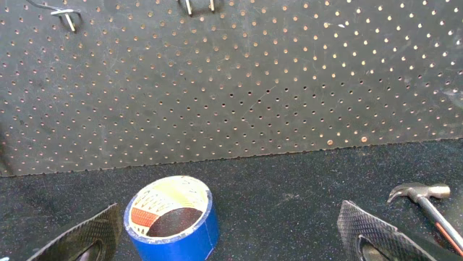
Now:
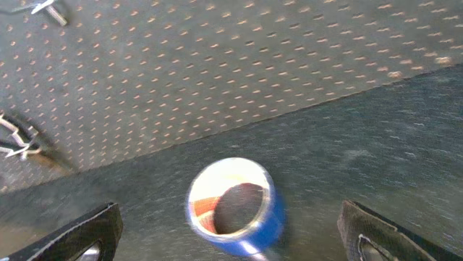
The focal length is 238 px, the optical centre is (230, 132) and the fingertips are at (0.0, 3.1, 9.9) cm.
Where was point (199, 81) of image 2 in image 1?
[172, 109]
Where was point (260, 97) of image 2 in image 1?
[220, 136]
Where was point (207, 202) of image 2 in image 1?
[146, 216]
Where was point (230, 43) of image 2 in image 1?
[206, 83]
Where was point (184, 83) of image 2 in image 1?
[159, 107]
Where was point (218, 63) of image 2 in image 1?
[191, 97]
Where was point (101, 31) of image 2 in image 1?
[102, 45]
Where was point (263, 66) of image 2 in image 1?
[229, 109]
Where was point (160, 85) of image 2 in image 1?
[137, 104]
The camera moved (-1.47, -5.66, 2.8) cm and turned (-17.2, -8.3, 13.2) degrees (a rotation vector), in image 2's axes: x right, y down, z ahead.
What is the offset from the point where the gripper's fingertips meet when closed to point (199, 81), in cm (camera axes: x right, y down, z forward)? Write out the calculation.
In image 1: (172, 109)
Lens distortion: small
With the camera's turn undone = (172, 109) rotated by (17.2, 8.3, -13.2) degrees = (192, 46)
Parallax in y = 46 - 81 = -35 px
Pixels from centre = 46 - 132 = -86 px
Depth = (focal length * move down - pixels from centre * move ahead) / parallax = (238 * (-5.66) - (-86) * 2.8) / (-35) = (-1347.08 - (-240.8)) / (-35) = -1106.28 / (-35) = 31.6 cm
Right of the camera = (x - centre x) * depth / focal length = (199 - 230) * 31.6 / 238 = -4.1 cm
Down from the camera = (y - centre y) * depth / focal length = (81 - 132) * 31.6 / 238 = -6.8 cm
From the fingertips = (right, down, depth) - fingertips = (-4.1, -6.8, 31.6) - (0.0, 3.1, 9.9) = (-4.1, -9.9, 21.7) cm
Between the fingers? no
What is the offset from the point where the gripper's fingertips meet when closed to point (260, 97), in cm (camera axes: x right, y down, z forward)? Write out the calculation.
In image 1: (220, 136)
Lens distortion: small
With the camera's turn undone = (220, 136) rotated by (17.2, 8.3, -13.2) degrees = (248, 61)
Parallax in y = 61 - 97 = -36 px
Pixels from centre = 61 - 132 = -71 px
Depth = (focal length * move down - pixels from centre * move ahead) / parallax = (238 * (-5.66) - (-71) * 2.8) / (-36) = (-1347.08 - (-198.8)) / (-36) = -1148.28 / (-36) = 31.9 cm
Right of the camera = (x - centre x) * depth / focal length = (260 - 230) * 31.9 / 238 = 4.0 cm
Down from the camera = (y - centre y) * depth / focal length = (97 - 132) * 31.9 / 238 = -4.7 cm
From the fingertips = (right, down, depth) - fingertips = (4.0, -4.7, 31.9) - (0.0, 3.1, 9.9) = (4.0, -7.8, 22.0) cm
Between the fingers? no
